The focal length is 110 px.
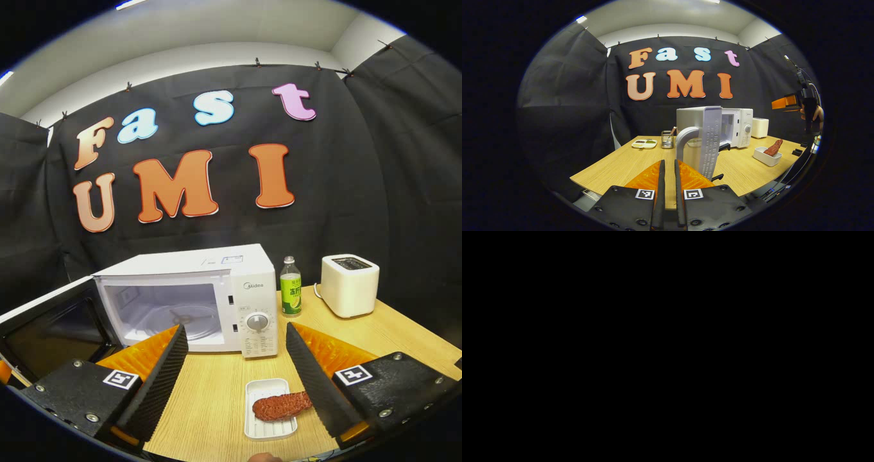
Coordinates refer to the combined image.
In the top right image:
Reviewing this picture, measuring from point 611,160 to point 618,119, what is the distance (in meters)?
0.738

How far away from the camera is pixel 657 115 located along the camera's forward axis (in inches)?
39.56

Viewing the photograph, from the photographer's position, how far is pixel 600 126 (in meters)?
0.826

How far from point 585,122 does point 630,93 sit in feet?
1.831

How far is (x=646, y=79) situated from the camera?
96.3cm

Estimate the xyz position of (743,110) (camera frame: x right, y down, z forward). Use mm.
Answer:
(409, -41, 438)

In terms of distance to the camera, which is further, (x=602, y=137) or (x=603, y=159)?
(x=602, y=137)

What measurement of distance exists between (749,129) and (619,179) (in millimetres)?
664

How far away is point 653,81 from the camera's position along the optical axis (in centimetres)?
96.3

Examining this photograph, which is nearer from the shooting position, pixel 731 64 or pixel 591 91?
pixel 591 91

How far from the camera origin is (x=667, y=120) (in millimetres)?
1003

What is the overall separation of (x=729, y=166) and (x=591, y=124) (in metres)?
0.989

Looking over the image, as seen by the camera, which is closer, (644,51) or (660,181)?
(660,181)

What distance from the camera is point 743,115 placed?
0.440 metres

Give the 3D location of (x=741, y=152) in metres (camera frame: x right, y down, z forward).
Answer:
(0.398, 0.216, 0.420)

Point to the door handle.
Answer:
(684, 140)

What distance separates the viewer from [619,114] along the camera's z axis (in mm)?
1046

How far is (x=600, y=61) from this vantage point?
2.650 feet
